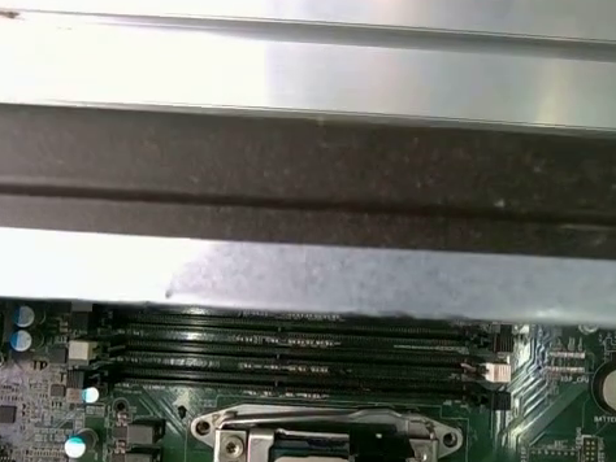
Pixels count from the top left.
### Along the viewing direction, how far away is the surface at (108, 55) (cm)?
approximately 23.8 centimetres

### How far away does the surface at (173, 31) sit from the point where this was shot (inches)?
approximately 9.3 inches

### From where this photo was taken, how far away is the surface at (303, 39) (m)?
approximately 0.233 metres

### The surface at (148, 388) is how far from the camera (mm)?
approximately 197 millimetres

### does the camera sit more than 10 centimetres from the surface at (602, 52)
yes

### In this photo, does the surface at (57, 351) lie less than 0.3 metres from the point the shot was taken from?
yes

